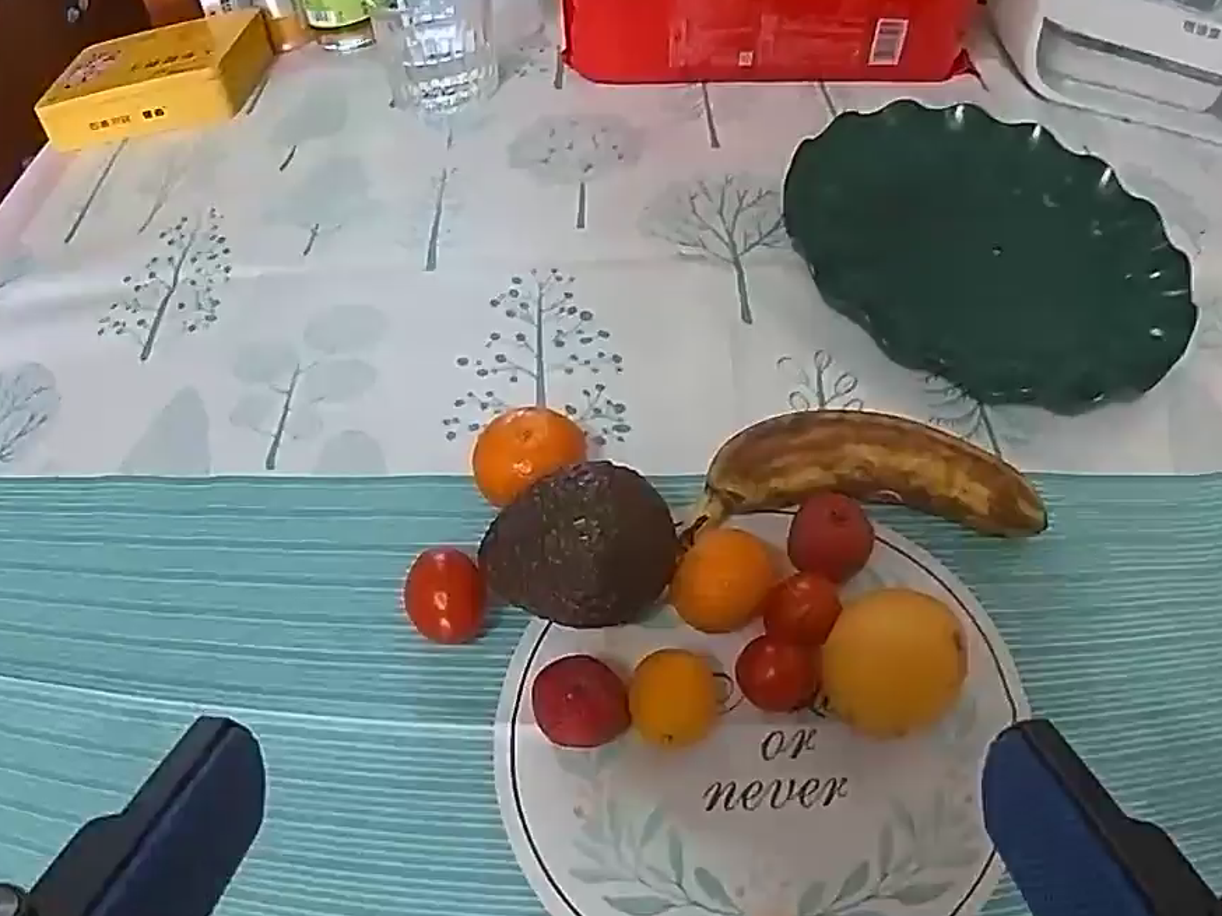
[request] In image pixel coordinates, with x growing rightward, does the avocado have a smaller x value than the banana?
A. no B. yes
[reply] B.
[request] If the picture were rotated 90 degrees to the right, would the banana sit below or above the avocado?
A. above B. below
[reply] B.
